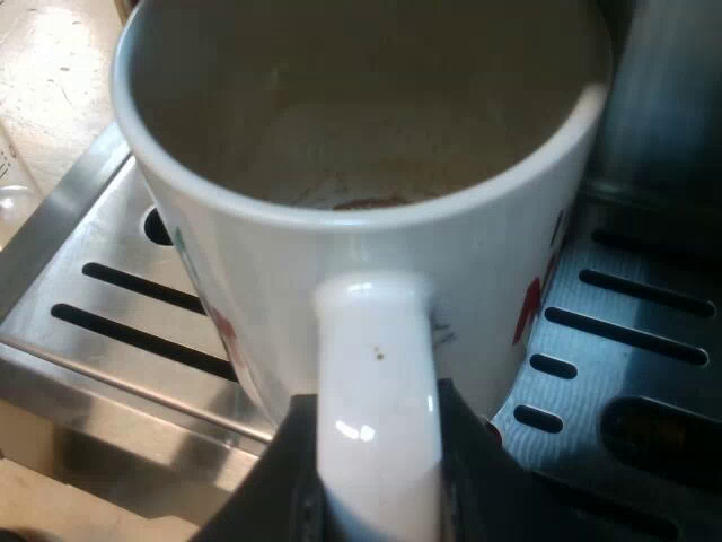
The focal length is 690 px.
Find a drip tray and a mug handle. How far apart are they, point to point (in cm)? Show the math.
Drip tray: at (114, 364), depth ≈ 19.2 cm
Mug handle: at (379, 431), depth ≈ 8.7 cm
Difference in the image plane ≈ 7.2 cm
Depth difference = 19.2 - 8.7 = 10.5 cm
Total distance = √(difference in the image plane² + depth difference²) = √(7.2² + 10.5²) = 12.7 cm
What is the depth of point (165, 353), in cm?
19.5
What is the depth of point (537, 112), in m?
0.14
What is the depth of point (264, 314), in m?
0.12
